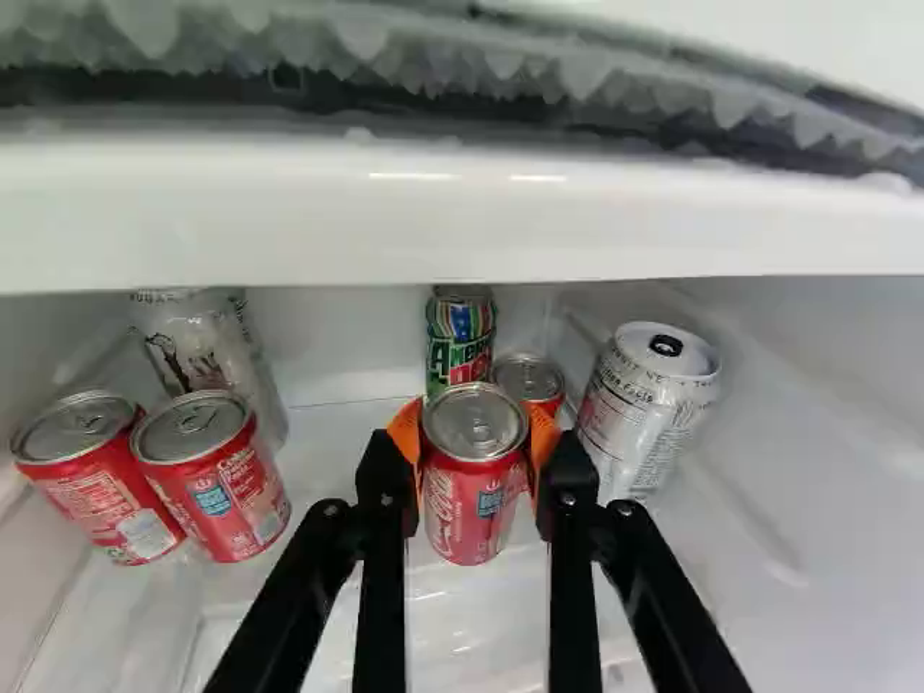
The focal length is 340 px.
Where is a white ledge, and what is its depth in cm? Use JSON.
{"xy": [462, 218], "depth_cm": 4.5}
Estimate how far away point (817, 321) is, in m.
0.149
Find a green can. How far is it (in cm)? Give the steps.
Location: (458, 347)
Endpoints: (426, 342), (493, 342)
Size in pixels = 493 - 426 = 67 px
True size ≈ 6.1 cm
Distance from the camera = focal length * true size / size in pixels = 340 * 6.1 / 67 = 31.0 cm
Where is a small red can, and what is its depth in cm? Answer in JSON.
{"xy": [530, 378], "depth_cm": 24.4}
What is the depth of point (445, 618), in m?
0.227
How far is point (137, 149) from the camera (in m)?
0.033
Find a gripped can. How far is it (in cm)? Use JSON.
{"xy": [474, 498], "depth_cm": 14.1}
